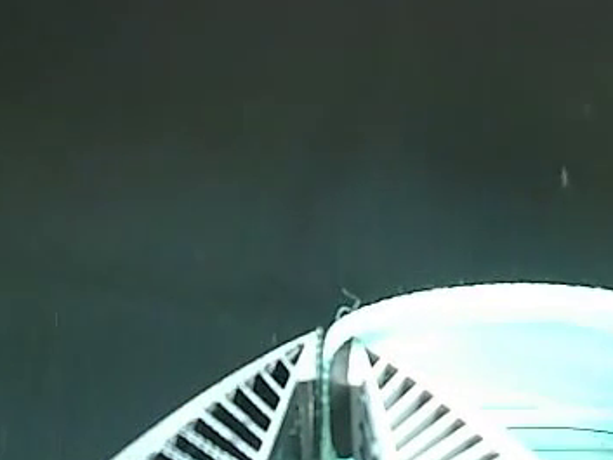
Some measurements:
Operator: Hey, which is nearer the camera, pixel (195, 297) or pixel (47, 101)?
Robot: Pixel (195, 297)
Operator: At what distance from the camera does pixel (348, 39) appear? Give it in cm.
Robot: Roughly 47.8 centimeters
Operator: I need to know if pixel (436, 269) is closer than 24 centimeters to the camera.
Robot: No
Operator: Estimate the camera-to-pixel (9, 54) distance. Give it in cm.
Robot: Roughly 53.1 centimeters
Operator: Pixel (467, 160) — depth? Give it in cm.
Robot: Roughly 40.8 centimeters
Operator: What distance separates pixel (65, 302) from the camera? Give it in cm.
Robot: Roughly 41.1 centimeters
